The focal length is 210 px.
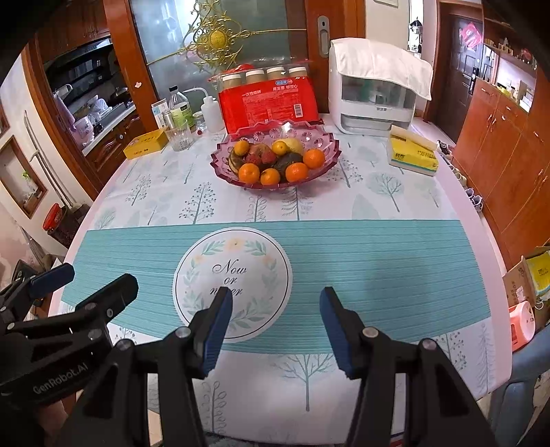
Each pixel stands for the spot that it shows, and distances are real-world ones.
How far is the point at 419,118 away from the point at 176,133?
3195 mm

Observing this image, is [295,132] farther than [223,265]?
Yes

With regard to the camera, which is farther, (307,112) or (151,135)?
(151,135)

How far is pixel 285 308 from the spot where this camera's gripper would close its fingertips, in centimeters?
18.0

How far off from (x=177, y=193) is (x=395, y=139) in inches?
22.57

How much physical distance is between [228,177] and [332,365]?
35.3 cm

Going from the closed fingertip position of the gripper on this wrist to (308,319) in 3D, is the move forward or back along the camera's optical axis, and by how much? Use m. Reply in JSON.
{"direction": "forward", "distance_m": 0.153}

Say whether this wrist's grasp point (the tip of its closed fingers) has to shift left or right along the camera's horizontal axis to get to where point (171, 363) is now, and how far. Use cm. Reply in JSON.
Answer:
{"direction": "left", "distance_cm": 3.9}

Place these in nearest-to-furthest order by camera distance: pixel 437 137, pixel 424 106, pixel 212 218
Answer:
1. pixel 212 218
2. pixel 437 137
3. pixel 424 106

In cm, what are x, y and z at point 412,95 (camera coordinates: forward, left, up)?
(40.3, -39.2, 40.3)

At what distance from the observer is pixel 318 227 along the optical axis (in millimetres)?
372

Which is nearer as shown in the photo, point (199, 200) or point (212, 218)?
point (212, 218)

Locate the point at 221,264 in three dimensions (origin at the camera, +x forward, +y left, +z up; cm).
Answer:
(34.6, 9.2, -4.7)

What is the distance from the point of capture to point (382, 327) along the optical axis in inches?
10.20

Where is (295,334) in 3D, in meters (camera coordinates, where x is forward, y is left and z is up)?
(0.272, -0.028, -0.137)

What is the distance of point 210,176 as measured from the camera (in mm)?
490

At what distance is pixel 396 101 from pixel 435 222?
1.193ft

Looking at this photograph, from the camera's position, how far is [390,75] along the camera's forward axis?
13.81 inches

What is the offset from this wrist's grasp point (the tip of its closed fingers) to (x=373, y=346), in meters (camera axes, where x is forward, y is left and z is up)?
(-0.061, -0.038, -0.007)

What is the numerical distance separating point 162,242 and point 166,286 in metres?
0.10

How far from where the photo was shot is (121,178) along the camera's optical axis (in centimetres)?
56.9

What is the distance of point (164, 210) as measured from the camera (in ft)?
1.44

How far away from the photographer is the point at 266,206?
41.1 centimetres

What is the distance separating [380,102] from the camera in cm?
44.3

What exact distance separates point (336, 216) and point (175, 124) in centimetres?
65.1

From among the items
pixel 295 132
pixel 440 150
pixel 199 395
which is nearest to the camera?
pixel 199 395

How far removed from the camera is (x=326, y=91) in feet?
1.95
